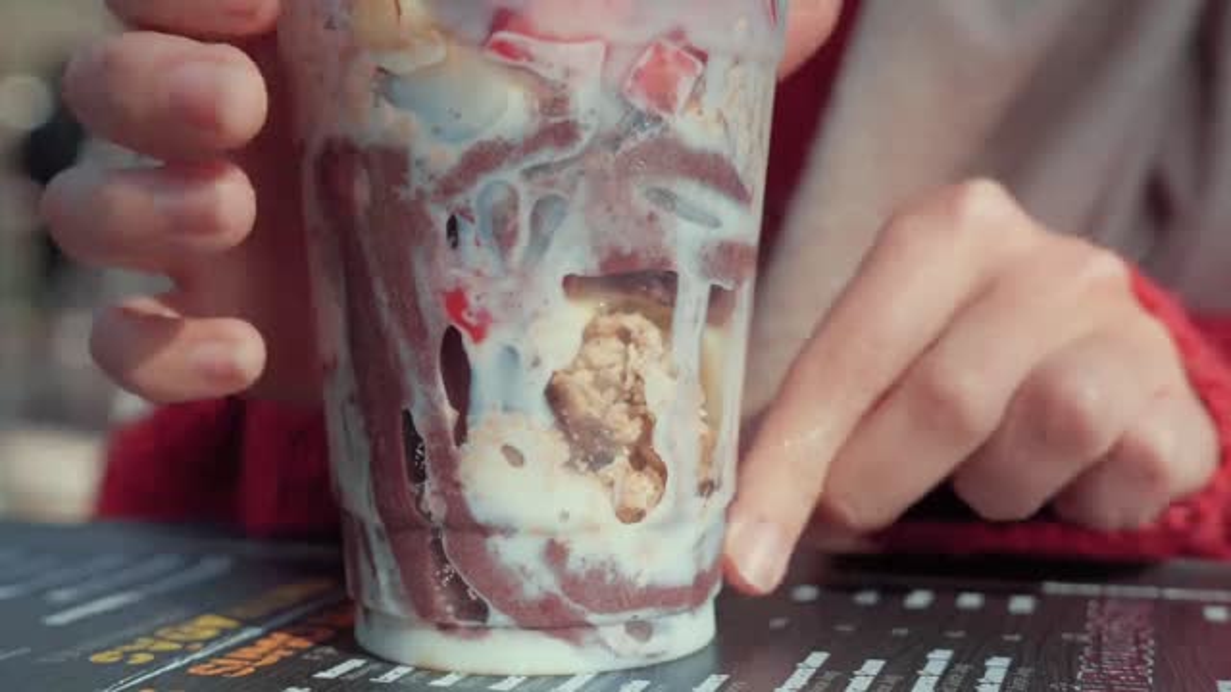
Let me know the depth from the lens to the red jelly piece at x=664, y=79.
0.370 m
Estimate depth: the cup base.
0.382 m
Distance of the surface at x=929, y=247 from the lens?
0.460 m
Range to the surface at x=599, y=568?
0.382 m
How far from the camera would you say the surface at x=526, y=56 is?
0.363 m
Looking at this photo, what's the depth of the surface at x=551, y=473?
0.376 m
